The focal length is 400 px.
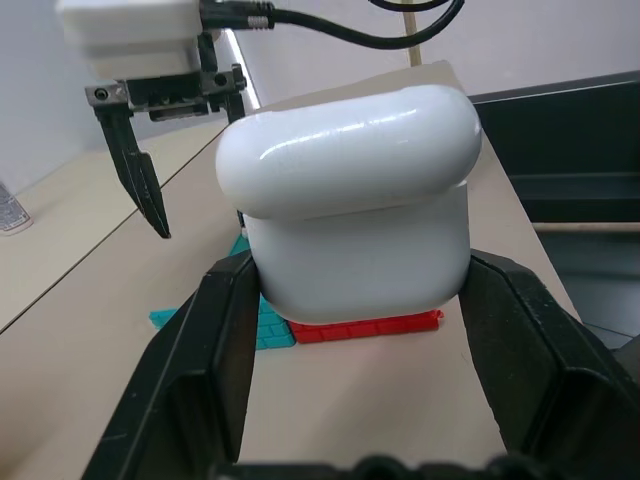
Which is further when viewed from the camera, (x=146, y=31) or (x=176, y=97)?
(x=176, y=97)

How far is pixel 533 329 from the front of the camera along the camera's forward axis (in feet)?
0.21

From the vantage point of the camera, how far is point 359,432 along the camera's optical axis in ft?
0.49

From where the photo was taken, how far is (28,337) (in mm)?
280

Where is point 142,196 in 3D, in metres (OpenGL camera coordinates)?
(-0.108, 0.029, -0.240)

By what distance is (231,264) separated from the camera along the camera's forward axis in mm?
88

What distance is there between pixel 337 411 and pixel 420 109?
0.13m

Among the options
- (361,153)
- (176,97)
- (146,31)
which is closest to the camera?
(361,153)

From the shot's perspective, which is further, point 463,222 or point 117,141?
point 117,141

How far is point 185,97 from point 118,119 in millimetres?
42

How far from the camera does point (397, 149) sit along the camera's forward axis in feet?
0.23

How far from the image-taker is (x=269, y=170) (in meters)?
0.07

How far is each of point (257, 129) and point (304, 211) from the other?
0.058 ft

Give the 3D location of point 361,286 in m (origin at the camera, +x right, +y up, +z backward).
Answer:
(0.009, -0.010, -0.089)

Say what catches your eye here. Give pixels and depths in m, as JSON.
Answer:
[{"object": "white case", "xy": [355, 199], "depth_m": 0.074}]

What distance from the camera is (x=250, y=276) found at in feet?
0.29

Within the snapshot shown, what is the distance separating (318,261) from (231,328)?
0.085ft

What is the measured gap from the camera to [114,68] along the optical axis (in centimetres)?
14.5
